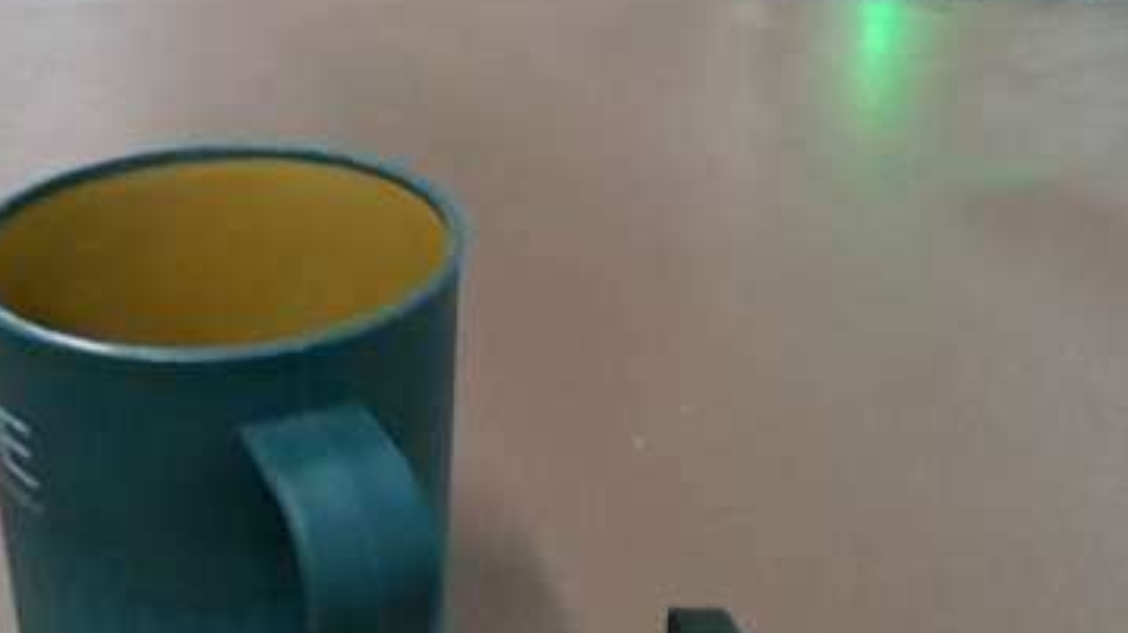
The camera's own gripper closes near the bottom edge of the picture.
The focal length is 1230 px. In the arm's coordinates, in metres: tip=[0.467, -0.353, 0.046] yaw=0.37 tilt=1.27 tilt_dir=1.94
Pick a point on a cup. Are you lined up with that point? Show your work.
Cup: pixel (121, 351)
Spot straight below the gripper: (311, 629)
Gap right in the picture ~ -0.025 m
Gap up in the picture ~ 0.012 m
Picture right, in the arm's axes = (cos(yaw), sin(yaw)) = (cos(0.37), sin(0.37)) = (0.932, 0.362)
Picture up, in the arm's axes = (-sin(yaw), cos(yaw)) = (-0.362, 0.932)
Move = gap right * picture right + gap up * picture up = -0.025 * (0.932, 0.362) + 0.012 * (-0.362, 0.932) = (-0.028, 0.002) m
Target = tip + move = (0.467, -0.353) + (-0.028, 0.002) = (0.439, -0.351) m
Length of the move = sqrt((-0.028)**2 + 0.002**2) = 0.028 m
Lined up (within 0.02 m)? 0.028 >= 0.02, so no
